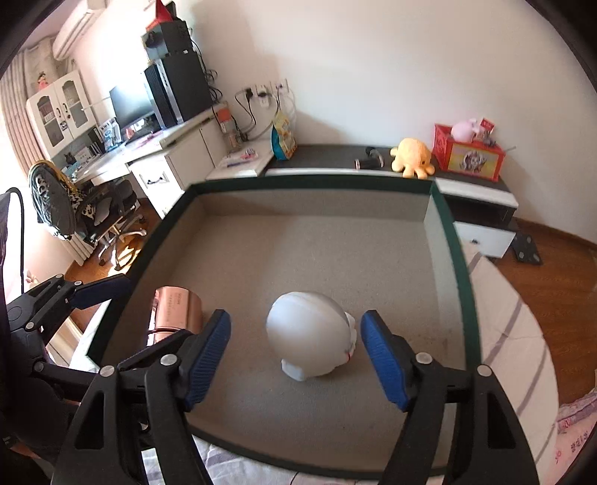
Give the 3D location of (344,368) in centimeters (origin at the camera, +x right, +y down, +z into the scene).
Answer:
(3.6, 8.0, 14.8)

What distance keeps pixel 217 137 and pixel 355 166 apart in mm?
716

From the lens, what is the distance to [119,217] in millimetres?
1307

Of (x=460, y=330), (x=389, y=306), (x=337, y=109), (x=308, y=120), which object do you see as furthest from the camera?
(x=308, y=120)

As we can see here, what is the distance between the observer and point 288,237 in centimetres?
24.1

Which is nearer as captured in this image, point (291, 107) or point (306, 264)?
point (306, 264)

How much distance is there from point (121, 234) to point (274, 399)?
2.003 meters

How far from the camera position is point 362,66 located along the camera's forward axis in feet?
2.460

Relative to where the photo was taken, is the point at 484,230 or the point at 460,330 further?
the point at 484,230

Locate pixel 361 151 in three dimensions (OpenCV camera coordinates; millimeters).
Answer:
(326, -505, 1002)

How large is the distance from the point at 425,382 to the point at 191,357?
0.279 ft

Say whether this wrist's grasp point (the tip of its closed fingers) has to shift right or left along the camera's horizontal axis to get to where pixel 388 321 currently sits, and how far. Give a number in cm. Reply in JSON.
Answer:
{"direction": "right", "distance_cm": 7.2}

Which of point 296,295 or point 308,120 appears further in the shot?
point 308,120

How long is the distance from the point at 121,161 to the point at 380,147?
1307 mm

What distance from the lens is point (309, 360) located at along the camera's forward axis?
113 millimetres

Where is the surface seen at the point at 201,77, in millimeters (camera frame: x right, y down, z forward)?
(-478, -922, 850)

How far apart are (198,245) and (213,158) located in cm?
98.8

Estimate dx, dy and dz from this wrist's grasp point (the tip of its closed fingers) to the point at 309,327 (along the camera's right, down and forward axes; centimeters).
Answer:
(0.6, -0.2, -2.1)

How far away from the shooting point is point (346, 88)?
0.864m

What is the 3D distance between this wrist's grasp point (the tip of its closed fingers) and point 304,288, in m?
0.070

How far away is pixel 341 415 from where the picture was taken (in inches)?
4.92

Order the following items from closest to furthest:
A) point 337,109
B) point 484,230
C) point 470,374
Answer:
point 470,374
point 484,230
point 337,109

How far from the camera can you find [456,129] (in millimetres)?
717

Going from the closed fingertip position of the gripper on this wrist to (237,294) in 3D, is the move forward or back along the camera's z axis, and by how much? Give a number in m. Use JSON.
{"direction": "forward", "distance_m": 0.076}

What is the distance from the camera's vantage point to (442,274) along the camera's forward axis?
6.25 inches

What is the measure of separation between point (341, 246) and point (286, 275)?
61 millimetres

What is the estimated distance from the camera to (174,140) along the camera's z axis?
0.802 meters
